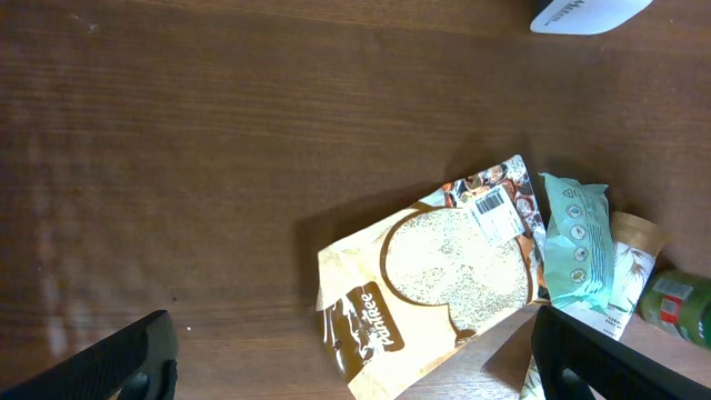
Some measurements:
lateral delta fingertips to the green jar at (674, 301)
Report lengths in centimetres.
right by 28.7
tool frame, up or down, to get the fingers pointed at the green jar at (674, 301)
down
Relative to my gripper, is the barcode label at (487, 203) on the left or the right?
right
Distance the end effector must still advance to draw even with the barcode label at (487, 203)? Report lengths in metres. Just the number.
0.227
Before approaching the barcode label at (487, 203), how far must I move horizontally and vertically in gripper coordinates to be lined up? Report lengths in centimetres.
right by 12.0 and down by 7.7
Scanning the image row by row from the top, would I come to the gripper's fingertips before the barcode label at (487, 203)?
no
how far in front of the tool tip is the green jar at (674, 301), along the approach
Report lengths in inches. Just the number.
7.1
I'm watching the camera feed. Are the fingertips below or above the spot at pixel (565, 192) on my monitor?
below
